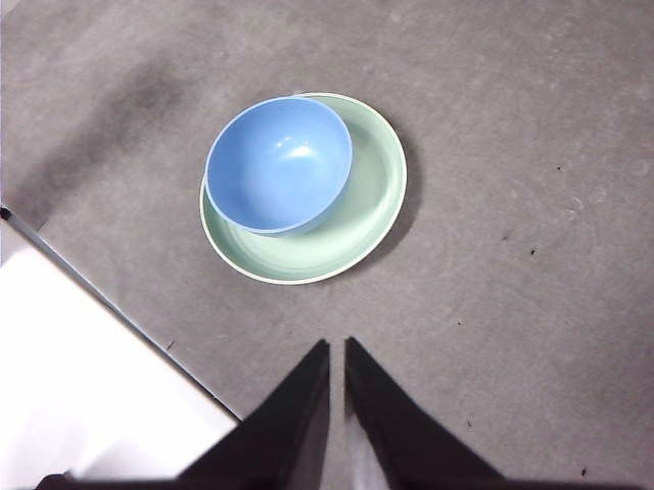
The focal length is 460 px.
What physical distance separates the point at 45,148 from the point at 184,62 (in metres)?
0.197

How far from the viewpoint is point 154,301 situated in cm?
45.1

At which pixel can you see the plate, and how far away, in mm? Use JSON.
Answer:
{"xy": [359, 219], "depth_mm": 425}

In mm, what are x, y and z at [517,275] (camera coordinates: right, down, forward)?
(151, 26, 383)

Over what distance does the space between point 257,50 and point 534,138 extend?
326 mm

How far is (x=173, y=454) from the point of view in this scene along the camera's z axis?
1.290ft

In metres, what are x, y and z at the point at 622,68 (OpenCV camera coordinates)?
(0.269, -0.164, 0.432)

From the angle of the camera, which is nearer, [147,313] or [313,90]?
[147,313]

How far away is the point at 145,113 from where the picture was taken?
54.4 centimetres

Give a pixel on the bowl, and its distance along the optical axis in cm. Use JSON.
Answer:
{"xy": [280, 162], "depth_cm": 46.0}

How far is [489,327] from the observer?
37.3cm

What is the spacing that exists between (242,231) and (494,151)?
252mm

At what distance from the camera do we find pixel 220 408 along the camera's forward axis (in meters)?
0.400

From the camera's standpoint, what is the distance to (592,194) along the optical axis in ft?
1.297

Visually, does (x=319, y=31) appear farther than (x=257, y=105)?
Yes

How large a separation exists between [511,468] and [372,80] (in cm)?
38.2

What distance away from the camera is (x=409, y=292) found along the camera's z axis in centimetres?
39.6

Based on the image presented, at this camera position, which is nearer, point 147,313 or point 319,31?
point 147,313

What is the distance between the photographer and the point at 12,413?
439 mm
